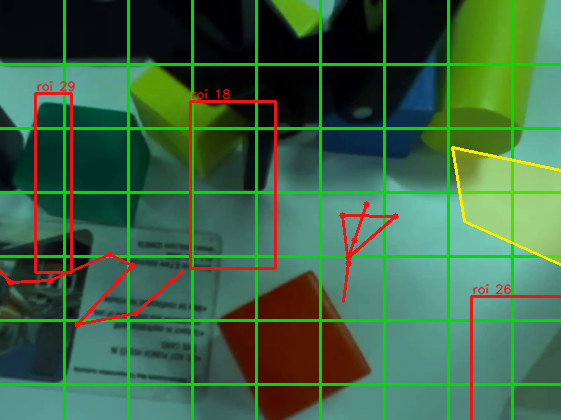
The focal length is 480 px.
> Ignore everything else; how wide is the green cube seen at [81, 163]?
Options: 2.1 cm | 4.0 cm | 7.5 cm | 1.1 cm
4.0 cm
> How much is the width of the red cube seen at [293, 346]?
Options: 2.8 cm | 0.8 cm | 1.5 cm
2.8 cm
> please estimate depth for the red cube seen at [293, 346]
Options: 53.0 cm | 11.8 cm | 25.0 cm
11.8 cm
